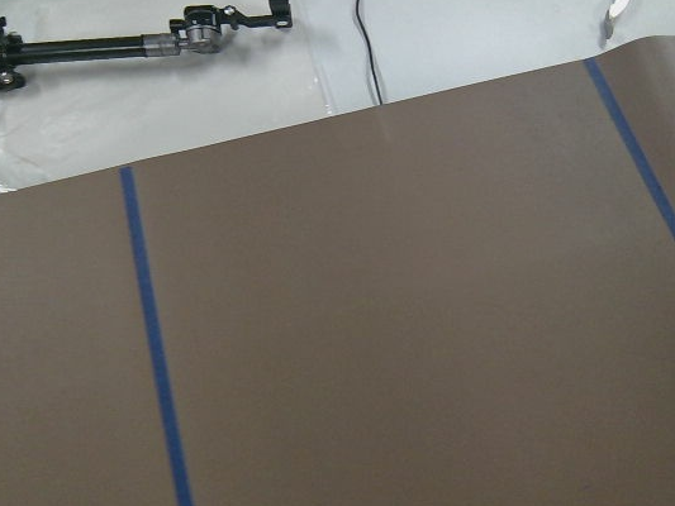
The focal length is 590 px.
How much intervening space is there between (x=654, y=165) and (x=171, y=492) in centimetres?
43.8

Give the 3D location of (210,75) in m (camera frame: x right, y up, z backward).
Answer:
(-0.135, 0.190, -0.631)

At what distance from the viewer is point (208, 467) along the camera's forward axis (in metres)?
0.399

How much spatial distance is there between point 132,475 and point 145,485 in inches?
0.44

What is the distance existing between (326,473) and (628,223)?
0.969 feet

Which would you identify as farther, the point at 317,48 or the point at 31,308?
the point at 317,48

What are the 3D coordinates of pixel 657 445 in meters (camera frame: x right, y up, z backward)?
(0.218, -0.132, -0.396)

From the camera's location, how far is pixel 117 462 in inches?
15.81

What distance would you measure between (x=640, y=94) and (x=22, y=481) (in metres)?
0.556

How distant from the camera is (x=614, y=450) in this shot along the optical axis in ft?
1.297

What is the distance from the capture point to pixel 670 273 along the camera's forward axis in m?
0.438

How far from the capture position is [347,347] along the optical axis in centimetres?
42.5

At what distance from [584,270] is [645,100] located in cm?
16.6

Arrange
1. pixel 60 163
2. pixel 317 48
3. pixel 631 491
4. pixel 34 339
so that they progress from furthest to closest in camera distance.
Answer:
pixel 317 48
pixel 60 163
pixel 34 339
pixel 631 491

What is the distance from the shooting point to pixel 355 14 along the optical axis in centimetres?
65.5

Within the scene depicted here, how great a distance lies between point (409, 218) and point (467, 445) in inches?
6.78

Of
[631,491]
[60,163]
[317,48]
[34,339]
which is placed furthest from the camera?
[317,48]

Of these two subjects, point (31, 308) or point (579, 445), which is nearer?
point (579, 445)

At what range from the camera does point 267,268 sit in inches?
17.57

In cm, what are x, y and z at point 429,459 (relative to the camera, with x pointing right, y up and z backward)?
(6.2, -14.0, -39.7)

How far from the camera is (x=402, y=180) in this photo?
46.9 centimetres

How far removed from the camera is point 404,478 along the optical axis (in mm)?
393

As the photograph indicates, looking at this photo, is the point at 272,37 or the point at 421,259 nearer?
the point at 421,259
